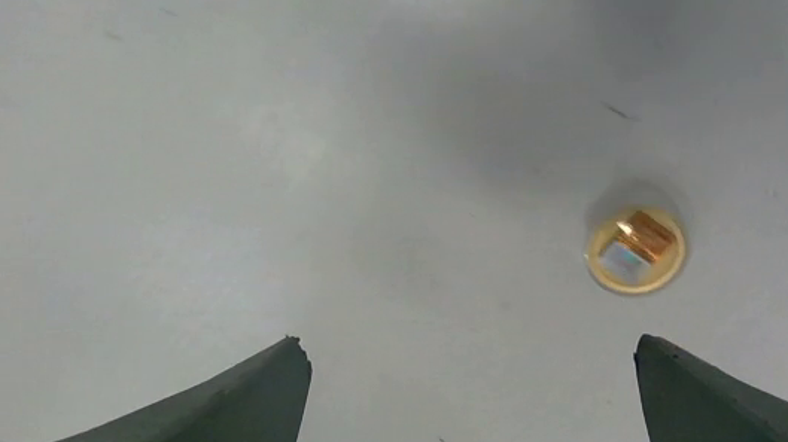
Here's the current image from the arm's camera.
the gold lid span across (m)	0.04
the gold lid depth (from camera) (m)	0.22
